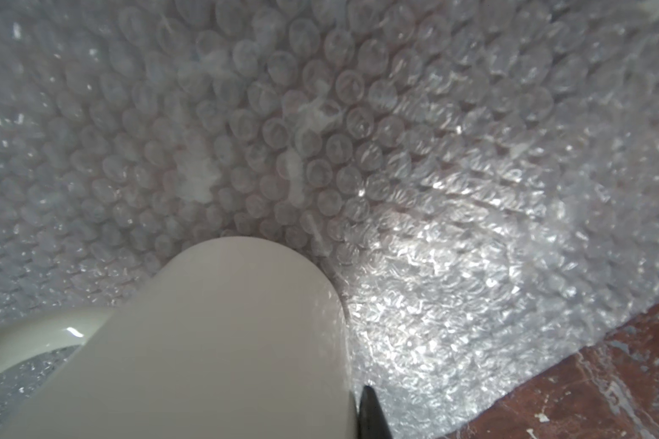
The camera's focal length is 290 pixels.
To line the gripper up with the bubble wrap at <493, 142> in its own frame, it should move 0.05 meters to the right and 0.07 meters up.
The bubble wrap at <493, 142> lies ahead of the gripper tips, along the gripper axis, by 0.04 meters.
